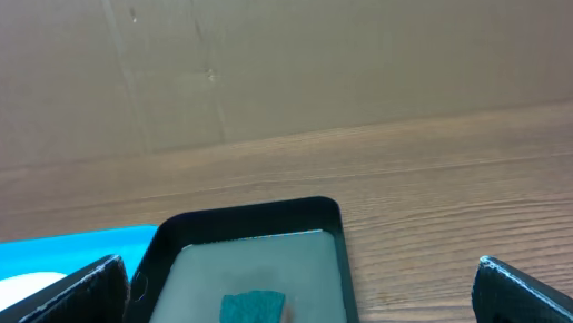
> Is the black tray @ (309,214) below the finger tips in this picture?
No.
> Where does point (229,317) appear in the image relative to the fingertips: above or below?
Point (229,317) appears below the fingertips in the image.
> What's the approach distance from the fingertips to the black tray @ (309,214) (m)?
Still 0.242 m.
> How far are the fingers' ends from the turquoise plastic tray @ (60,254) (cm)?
Approximately 43.4 cm.
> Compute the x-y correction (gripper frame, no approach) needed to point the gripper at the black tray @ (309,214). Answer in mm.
The sideways and vertical offset from the gripper's axis to the black tray @ (309,214) is 10 mm to the right and 155 mm down.
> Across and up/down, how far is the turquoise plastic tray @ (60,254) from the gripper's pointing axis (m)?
Go 0.278 m to the left and 0.220 m down.
